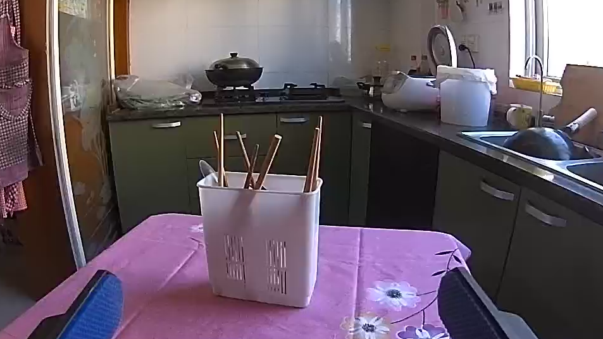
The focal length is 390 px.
holder pixel: (261, 245)
